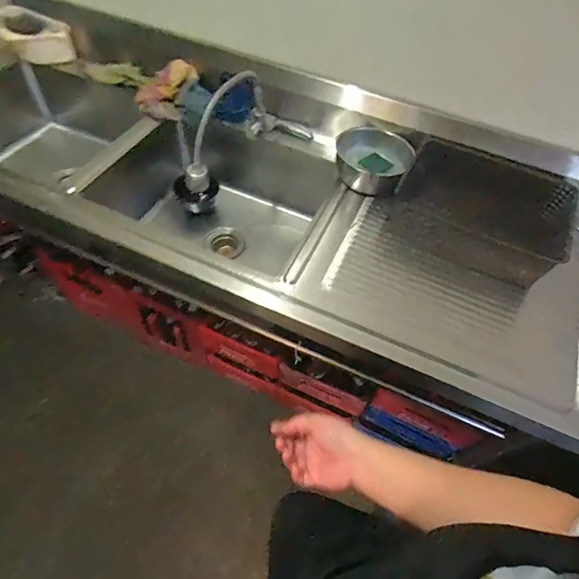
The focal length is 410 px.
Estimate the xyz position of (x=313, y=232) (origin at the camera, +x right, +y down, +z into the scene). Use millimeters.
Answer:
(54, -127, 895)

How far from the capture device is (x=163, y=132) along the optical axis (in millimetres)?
1137

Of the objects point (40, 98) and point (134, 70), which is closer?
point (134, 70)

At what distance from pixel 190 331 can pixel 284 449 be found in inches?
33.07

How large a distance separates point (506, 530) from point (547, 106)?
3.132 feet

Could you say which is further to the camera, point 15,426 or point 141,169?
point 15,426

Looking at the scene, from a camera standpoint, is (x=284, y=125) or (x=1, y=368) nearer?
(x=284, y=125)

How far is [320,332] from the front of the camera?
0.748 metres

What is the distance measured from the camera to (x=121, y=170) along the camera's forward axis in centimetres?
110.5

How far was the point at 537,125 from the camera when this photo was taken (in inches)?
39.49

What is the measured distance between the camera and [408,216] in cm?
87.7

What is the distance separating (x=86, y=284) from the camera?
1.416 metres

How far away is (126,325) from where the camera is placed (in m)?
1.527

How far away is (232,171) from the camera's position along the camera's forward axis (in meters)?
1.386

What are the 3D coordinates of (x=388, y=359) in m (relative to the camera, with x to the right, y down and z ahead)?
(0.175, 0.124, 0.717)

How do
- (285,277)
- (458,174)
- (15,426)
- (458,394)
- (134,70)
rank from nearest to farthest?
(458,394) < (285,277) < (458,174) < (134,70) < (15,426)

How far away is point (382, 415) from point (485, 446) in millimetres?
281

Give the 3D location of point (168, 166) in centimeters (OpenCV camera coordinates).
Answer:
(-35.4, -36.0, 118.8)

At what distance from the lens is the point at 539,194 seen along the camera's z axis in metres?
0.889

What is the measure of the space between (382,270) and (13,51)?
51.84 inches

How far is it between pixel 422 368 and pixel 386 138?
56.9cm

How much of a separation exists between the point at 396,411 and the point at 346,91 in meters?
0.855

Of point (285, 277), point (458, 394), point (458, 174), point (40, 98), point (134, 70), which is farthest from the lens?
point (40, 98)
